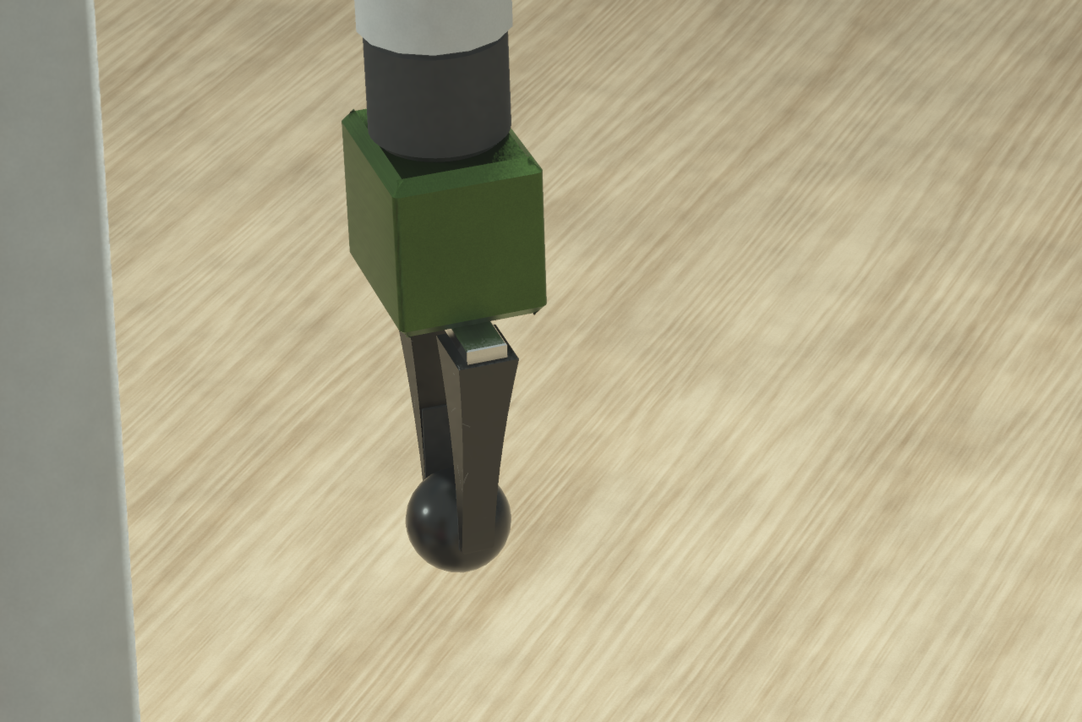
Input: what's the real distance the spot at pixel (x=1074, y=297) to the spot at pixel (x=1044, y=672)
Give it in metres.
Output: 0.35 meters
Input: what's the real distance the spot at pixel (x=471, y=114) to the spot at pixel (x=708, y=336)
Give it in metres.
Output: 0.59 meters
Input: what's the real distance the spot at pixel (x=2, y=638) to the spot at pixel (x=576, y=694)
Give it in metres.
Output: 0.66 meters
